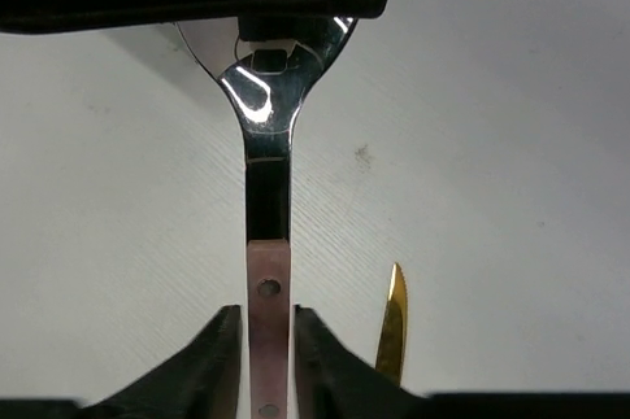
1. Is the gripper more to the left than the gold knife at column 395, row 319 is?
yes
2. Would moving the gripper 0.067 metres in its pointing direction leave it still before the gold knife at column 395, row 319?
yes
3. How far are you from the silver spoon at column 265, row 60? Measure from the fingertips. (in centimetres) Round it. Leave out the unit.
7
